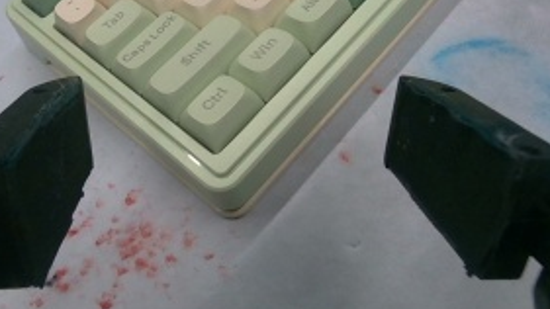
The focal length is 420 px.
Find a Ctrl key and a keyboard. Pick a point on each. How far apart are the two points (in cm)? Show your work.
Ctrl key: pixel (228, 104), depth ≈ 12.9 cm
Keyboard: pixel (224, 6), depth ≈ 15.5 cm
Gap across the image ≈ 3.8 cm
Depth gap = 15.5 - 12.9 = 2.6 cm
Distance = sqrt(gap across the image^2 + depth gap^2) = sqrt(3.8^2 + 2.6^2) = 4.6 cm
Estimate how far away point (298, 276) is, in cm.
12.6
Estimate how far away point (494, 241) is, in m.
0.075
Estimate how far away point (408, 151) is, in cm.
9.8
